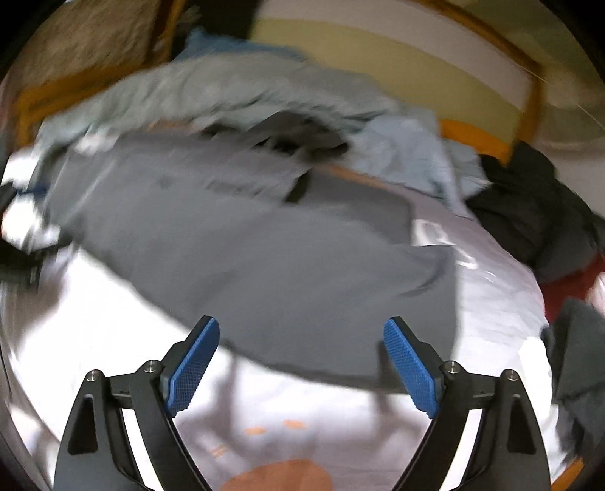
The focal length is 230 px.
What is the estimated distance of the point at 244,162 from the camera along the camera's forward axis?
31.9 cm

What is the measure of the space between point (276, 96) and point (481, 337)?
2.418 feet

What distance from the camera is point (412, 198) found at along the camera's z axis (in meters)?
0.468

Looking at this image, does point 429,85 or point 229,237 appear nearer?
point 229,237

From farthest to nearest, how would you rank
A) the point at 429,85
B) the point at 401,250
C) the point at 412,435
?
the point at 429,85 → the point at 401,250 → the point at 412,435

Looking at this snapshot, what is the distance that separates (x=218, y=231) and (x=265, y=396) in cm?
12.2

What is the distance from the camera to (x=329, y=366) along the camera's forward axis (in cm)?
12.5

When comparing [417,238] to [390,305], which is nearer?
[390,305]

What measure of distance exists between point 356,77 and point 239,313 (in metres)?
0.945

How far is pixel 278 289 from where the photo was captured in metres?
0.149

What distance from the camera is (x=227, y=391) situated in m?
0.120

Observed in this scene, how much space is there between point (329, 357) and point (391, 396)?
65 mm

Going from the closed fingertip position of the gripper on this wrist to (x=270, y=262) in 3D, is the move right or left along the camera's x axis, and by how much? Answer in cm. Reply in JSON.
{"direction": "left", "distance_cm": 2.3}

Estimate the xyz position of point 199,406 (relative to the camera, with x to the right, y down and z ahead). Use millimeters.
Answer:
(-61, 91, 107)

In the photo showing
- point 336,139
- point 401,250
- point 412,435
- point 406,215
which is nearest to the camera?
point 412,435

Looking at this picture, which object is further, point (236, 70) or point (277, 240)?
point (236, 70)

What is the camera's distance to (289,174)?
0.294 metres

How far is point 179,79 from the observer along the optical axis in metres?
0.537

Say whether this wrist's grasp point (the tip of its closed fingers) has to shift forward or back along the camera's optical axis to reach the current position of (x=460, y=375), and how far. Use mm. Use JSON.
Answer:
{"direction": "back", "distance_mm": 70}

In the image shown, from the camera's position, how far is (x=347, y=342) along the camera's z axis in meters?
0.131

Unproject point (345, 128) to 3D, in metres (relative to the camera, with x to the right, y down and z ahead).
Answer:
(0.139, -0.402, 0.653)

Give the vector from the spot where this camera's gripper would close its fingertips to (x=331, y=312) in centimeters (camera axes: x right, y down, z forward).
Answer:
(1.7, 0.0, 1.2)

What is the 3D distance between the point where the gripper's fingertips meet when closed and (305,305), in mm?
14

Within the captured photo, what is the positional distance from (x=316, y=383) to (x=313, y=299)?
0.058 m

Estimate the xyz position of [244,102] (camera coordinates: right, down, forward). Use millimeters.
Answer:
(-173, -454, 572)

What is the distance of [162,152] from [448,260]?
44.1 cm

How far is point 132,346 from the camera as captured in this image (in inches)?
4.65
